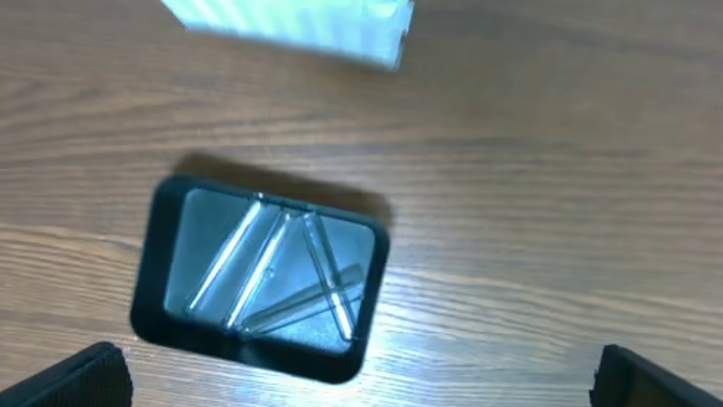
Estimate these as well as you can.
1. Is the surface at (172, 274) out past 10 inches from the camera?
yes
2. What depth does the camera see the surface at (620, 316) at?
15.8 inches
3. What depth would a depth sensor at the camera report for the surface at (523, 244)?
15.8 inches
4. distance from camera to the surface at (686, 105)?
15.9 inches
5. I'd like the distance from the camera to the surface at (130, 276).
15.6 inches
